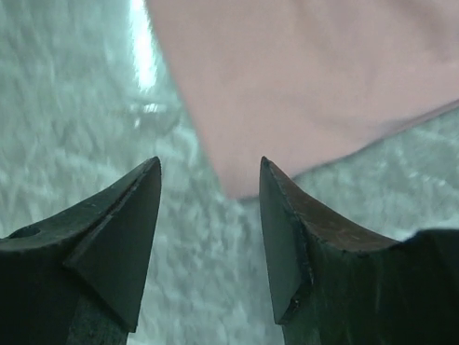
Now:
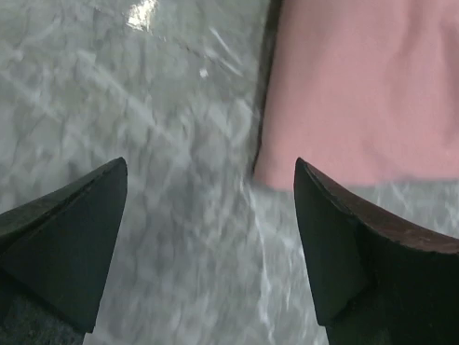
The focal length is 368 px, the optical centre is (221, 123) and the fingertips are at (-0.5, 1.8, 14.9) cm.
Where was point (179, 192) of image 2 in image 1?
[165, 220]
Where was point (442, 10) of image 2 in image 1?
out of view
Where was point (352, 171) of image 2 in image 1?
[323, 147]
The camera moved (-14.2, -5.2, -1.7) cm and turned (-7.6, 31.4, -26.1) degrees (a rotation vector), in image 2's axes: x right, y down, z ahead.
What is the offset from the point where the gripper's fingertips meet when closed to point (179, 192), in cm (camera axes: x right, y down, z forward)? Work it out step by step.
Match in image 1: (165, 220)
Lens distortion: small
Corrected for the turn = (165, 220) rotated by (7.6, -31.4, 26.1) degrees = (-118, 92)
Disparity in x = -118 - 179 = -297 px
Pixels from centre = -118 - 221 = -339 px
Depth = (focal length * move right - pixels from centre * move ahead) / disparity = (368 * (-14.2) - (-339) * (-1.7)) / (-297) = (-5225.6 - 576.3) / (-297) = -5801.9 / (-297) = 19.5 cm
Right of the camera = (x - centre x) * depth / focal length = (179 - 221) * 19.5 / 368 = -2.2 cm
Down from the camera = (y - centre y) * depth / focal length = (192 - 123) * 19.5 / 368 = 3.7 cm
Offset = (right, down, depth) - fingertips = (-2.2, 3.7, 19.5) - (-0.5, 1.8, 14.9) = (-1.7, 1.9, 4.6) cm
Is that point where the fingertips would close? no
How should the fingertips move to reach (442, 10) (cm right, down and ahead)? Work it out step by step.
Match in image 1: out of view, so can't triangulate
Depth by eye: about 21.8 cm
Right of the camera: about 13.3 cm
Down from the camera: about -6.7 cm
Offset = (right, down, depth) - fingertips = (13.3, -6.7, 21.8) - (-0.5, 1.8, 14.9) = (13.8, -8.5, 6.9) cm
Is that point where the fingertips would close? no
